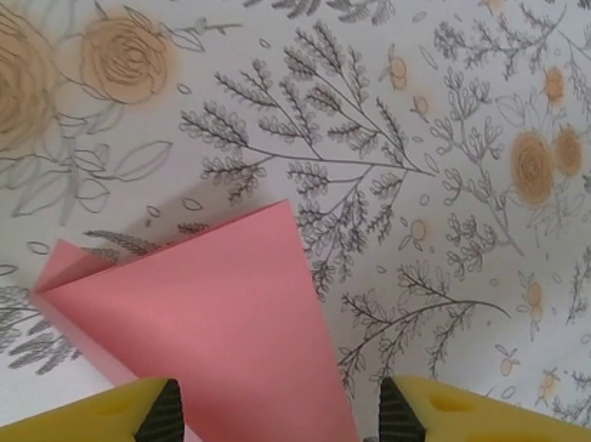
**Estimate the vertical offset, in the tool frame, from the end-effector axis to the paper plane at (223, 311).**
down: 1.4 inches

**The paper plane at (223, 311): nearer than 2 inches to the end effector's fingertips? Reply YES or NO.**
NO

